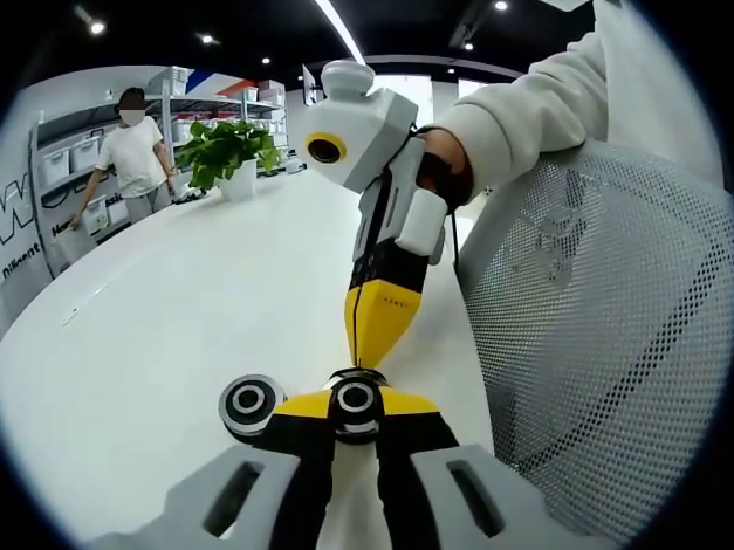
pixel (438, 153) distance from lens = 156 mm
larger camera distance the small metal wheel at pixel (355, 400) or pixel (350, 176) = pixel (350, 176)
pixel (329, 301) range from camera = 231 mm
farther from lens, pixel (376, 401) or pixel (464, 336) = pixel (464, 336)
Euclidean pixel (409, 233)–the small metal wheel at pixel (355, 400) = 95 mm
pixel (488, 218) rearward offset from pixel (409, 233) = 144 mm
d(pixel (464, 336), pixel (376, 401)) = 102 mm
